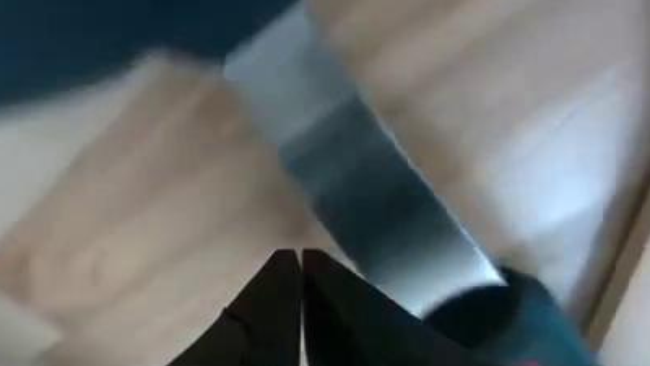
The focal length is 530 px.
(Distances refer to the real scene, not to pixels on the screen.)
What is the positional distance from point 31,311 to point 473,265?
0.350 ft

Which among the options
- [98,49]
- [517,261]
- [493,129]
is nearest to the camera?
[98,49]

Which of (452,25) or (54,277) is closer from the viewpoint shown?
(452,25)

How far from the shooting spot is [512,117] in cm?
10.7

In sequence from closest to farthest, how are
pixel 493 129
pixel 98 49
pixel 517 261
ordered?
pixel 98 49 → pixel 493 129 → pixel 517 261

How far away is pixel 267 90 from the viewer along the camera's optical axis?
9.1 centimetres

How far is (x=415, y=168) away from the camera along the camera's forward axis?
0.106 m

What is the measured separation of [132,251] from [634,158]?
109 mm

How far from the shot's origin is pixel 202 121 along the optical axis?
95 mm

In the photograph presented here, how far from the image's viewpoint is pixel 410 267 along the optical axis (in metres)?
0.112

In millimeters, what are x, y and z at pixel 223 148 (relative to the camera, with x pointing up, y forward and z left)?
(7, 99, 20)

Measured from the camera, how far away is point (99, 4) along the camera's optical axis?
78 millimetres

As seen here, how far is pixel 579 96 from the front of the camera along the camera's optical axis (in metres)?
0.106

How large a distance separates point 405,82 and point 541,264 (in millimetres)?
64

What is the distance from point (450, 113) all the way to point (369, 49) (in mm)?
22

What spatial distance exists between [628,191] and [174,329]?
0.365 ft

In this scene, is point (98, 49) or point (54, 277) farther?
point (54, 277)

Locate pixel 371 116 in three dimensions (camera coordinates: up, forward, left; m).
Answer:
(0.012, 0.098, -0.008)

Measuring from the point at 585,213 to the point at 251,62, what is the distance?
0.083 meters

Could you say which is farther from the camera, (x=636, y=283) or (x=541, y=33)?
(x=636, y=283)

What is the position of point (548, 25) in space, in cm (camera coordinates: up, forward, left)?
(2.7, 9.6, -3.8)

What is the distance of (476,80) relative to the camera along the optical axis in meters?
0.101

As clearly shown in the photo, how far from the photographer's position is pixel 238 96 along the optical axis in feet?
0.301
